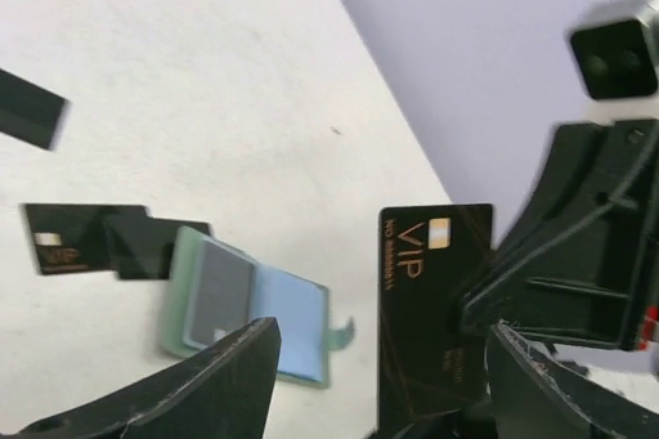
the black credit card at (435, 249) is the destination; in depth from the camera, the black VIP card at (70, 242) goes closer
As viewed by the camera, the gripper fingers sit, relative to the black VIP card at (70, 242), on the right.
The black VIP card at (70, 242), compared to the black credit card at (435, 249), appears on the left side in the image.
